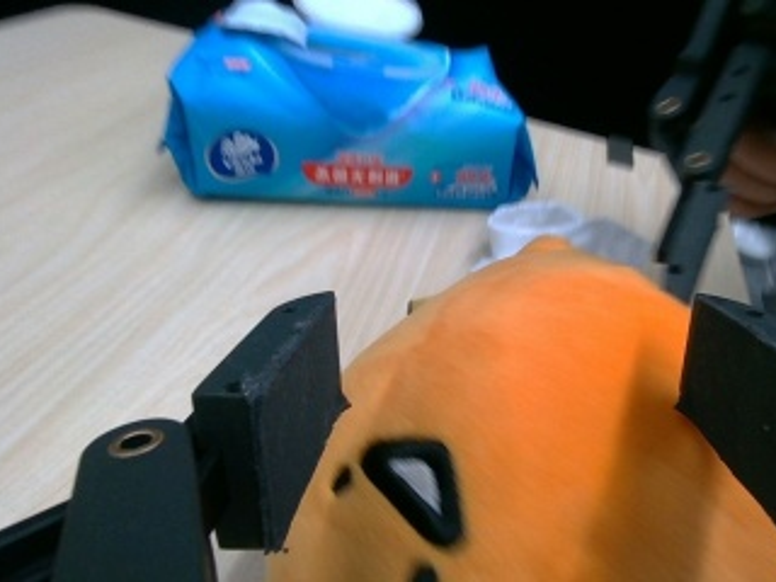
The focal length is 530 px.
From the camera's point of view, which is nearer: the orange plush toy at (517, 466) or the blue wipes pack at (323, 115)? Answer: The orange plush toy
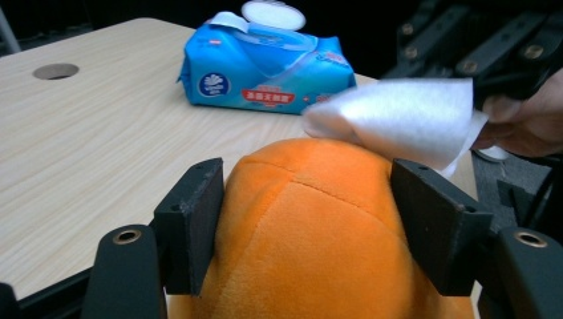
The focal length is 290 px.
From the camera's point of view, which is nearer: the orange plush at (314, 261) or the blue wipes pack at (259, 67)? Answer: The orange plush
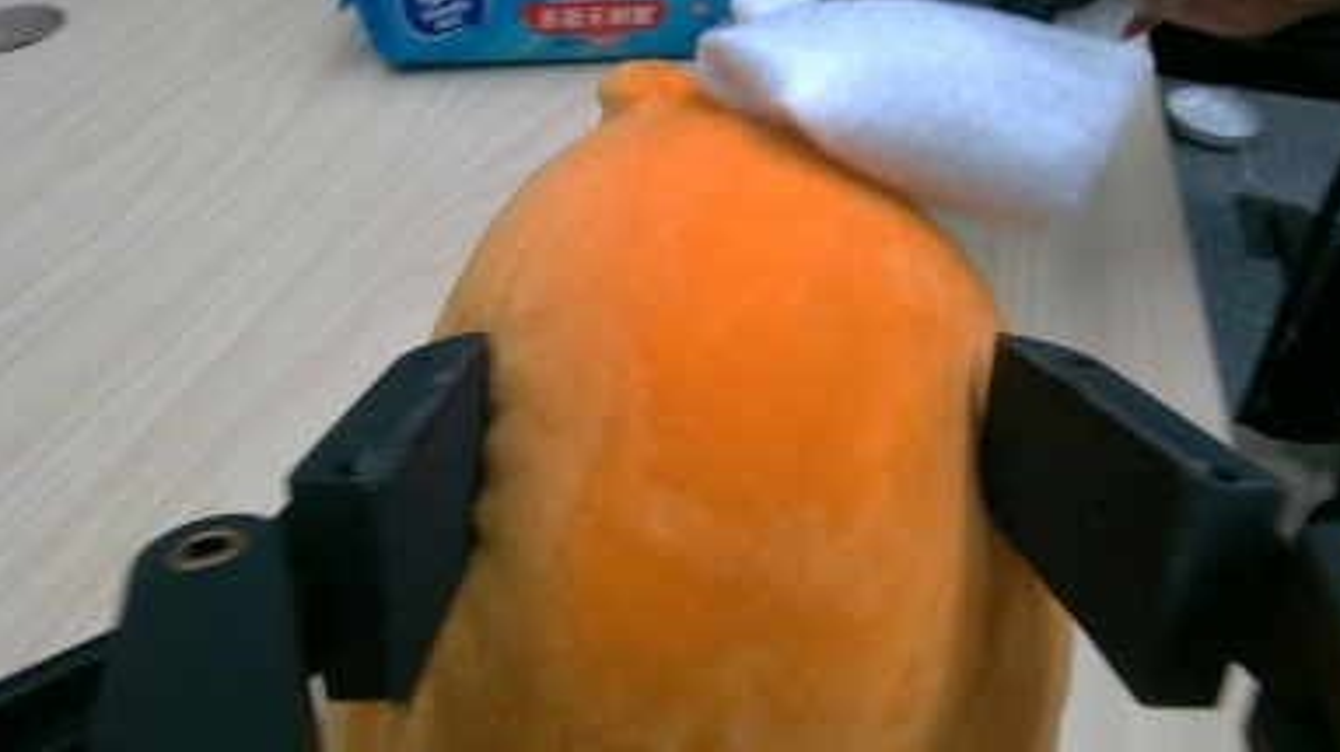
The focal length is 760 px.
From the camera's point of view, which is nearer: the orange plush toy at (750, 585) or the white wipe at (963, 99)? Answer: The orange plush toy
